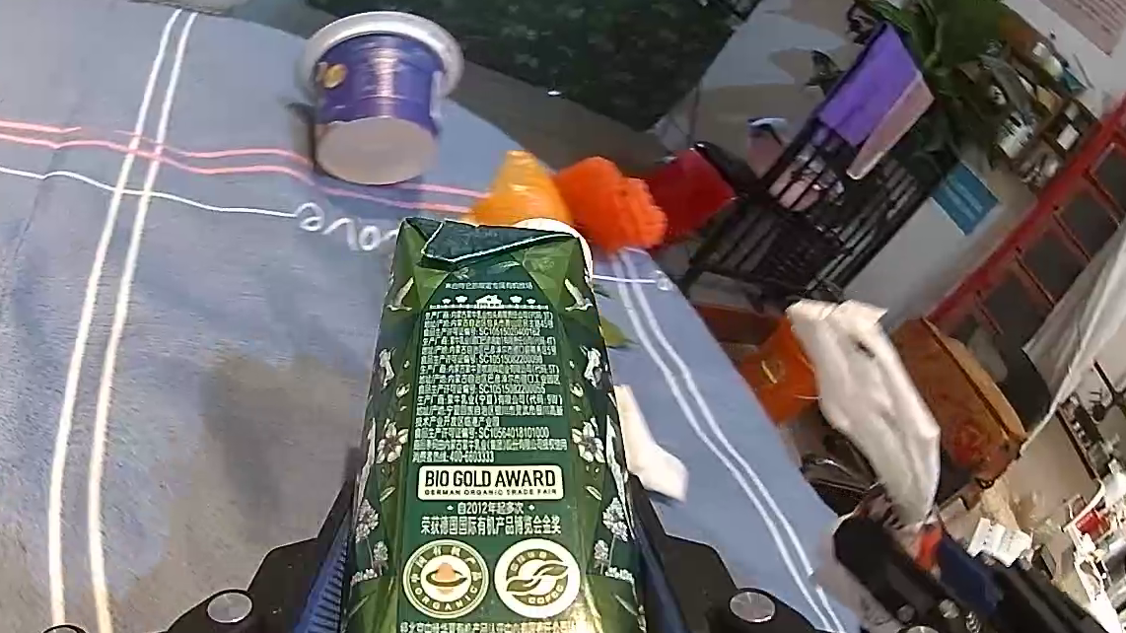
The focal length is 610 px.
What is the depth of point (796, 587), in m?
0.252
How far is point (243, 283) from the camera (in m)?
0.233
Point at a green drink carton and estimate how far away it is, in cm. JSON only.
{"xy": [492, 407], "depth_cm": 10.9}
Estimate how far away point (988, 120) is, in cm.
152.3
